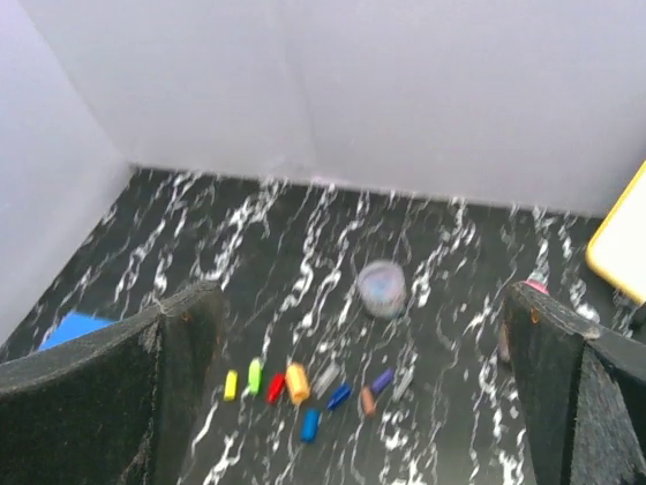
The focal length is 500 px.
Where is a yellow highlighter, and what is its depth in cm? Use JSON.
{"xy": [295, 381], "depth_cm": 60.2}
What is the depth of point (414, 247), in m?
0.742
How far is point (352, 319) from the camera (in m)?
0.672
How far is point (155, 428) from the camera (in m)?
0.105
